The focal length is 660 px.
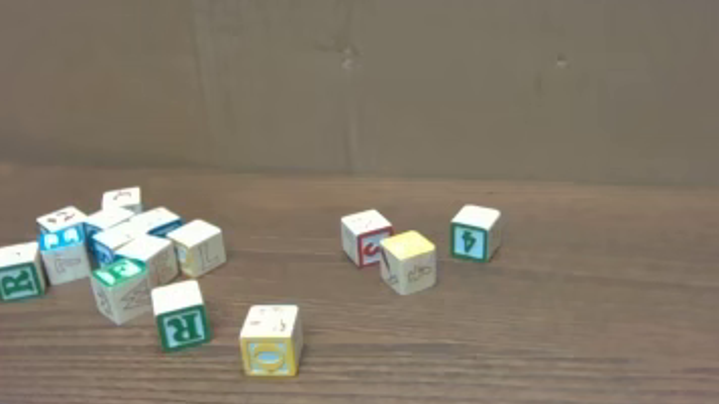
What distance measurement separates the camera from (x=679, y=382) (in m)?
0.36

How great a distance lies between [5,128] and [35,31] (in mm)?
131

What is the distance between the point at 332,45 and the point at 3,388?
0.38 meters

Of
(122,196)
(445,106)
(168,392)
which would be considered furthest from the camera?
(445,106)

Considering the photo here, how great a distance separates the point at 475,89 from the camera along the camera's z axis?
0.59 m

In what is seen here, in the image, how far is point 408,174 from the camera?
0.64m

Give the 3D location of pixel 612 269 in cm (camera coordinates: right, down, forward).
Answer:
(18.2, 4.9, 46.6)

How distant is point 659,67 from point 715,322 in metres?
0.24

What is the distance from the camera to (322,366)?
15.37 inches

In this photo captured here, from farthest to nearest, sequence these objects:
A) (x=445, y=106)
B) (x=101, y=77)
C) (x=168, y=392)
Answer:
1. (x=101, y=77)
2. (x=445, y=106)
3. (x=168, y=392)

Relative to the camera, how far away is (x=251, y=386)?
1.240 feet

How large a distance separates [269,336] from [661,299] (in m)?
0.26

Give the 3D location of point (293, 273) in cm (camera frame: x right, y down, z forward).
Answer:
(-4.8, 5.3, 48.9)

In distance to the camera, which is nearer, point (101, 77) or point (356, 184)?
point (356, 184)

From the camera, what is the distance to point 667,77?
1.793ft

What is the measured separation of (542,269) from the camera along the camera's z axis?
18.56 inches

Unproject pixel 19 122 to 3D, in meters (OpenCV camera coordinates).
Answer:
(-0.377, -0.088, 0.732)

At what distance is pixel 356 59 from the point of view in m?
0.60

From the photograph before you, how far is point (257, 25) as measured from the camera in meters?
0.61

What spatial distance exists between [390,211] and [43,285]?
279 mm

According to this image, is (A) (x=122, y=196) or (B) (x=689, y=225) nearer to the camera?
(B) (x=689, y=225)

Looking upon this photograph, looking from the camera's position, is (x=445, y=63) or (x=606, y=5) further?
(x=445, y=63)

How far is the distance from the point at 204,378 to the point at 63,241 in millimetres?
179
